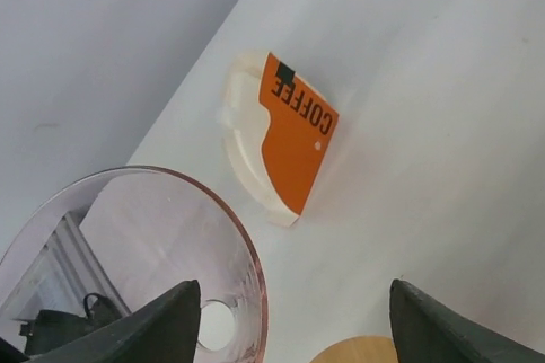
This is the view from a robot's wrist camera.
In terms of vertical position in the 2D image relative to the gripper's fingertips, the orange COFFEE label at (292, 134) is further up.
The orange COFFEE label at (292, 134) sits 13.5 inches from the gripper's fingertips.
